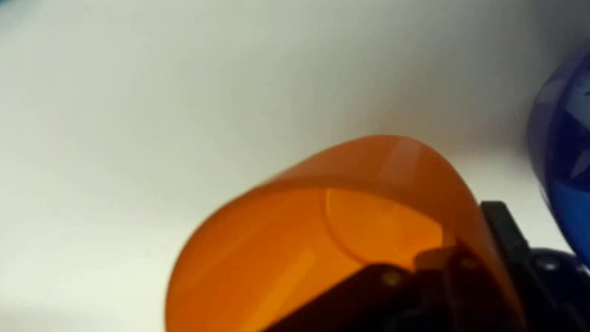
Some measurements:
Say which is nearer to the lens: point <264, 55> or point <583, 108>.
Answer:
Point <583, 108>.
Say which is nearer to the lens: point <292, 321> or point <182, 192>.
Answer:
Point <292, 321>.
Say which is nearer to the lens: point <68, 82> or point <383, 302>.
Answer:
Point <383, 302>.
Tell me how far it is between point <182, 192> and point <264, 55>.
Answer:
63 millimetres.
From the camera, how far is point <31, 3>?
Answer:
228 millimetres.
